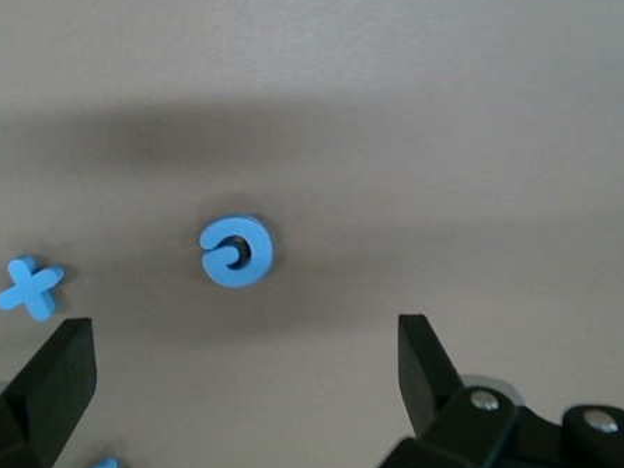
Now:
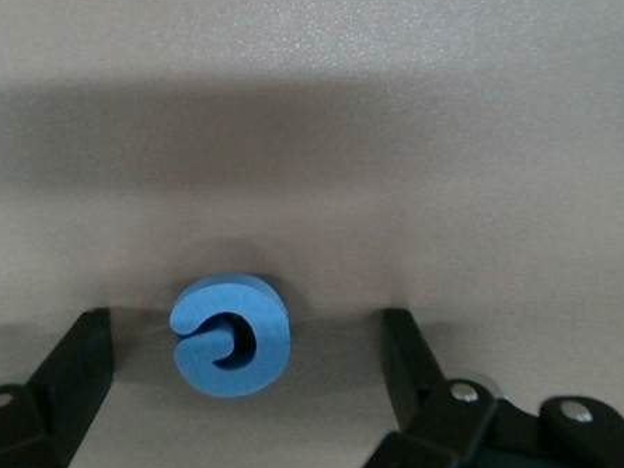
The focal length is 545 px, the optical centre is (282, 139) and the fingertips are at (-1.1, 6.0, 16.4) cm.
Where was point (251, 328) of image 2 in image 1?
[248, 244]
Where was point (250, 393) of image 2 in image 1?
[249, 283]
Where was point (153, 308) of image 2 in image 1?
[188, 236]
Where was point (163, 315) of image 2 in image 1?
[196, 239]
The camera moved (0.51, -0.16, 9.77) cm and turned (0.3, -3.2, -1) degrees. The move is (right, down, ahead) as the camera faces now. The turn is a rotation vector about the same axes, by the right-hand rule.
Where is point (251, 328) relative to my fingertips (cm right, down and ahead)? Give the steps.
Same point in image 1: (248, 244)
Lens distortion: small
Without the rotation = (248, 244) rotated by (-0.3, 3.2, 1) degrees = (277, 246)
Shift in y = 246 − 328 = -82 px
Pixels from centre = 246 − 139 = 107 px
Depth = (focal length × move down − pixels from centre × move ahead) ÷ shift = (545 × (-0.16) − 107 × 9.77) ÷ (-82) = (-87.2 − 1045.39) ÷ (-82) = -1132.59 ÷ (-82) = 13.8 cm
Right of the camera = (x − centre x) × depth ÷ focal length = (251 − 282) × 13.8 ÷ 545 = -0.8 cm
Down from the camera = (y − centre y) × depth ÷ focal length = (328 − 139) × 13.8 ÷ 545 = 4.8 cm
From the fingertips = (right, down, depth) − fingertips = (-0.8, 4.8, 13.8) − (-1.1, 6.0, 16.4) = (0.3, -1.2, -2.6) cm
Would the fingertips close on that exact spot? maybe
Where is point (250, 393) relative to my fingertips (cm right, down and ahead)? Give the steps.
Same point in image 1: (249, 283)
Lens distortion: small
Without the rotation = (249, 283) rotated by (-0.3, 3.2, 1) degrees = (277, 285)
Shift in y = 285 − 393 = -108 px
Pixels from centre = 285 − 139 = 146 px
Depth = (focal length × move down − pixels from centre × move ahead) ÷ shift = (545 × (-0.16) − 146 × 9.77) ÷ (-108) = (-87.2 − 1426.42) ÷ (-108) = -1513.62 ÷ (-108) = 14.0 cm
Right of the camera = (x − centre x) × depth ÷ focal length = (250 − 282) × 14.0 ÷ 545 = -0.8 cm
Down from the camera = (y − centre y) × depth ÷ focal length = (393 − 139) × 14.0 ÷ 545 = 6.5 cm
From the fingertips = (right, down, depth) − fingertips = (-0.8, 6.5, 14.0) − (-1.1, 6.0, 16.4) = (0.3, 0.5, -2.4) cm
Would the fingertips close on that exact spot? yes
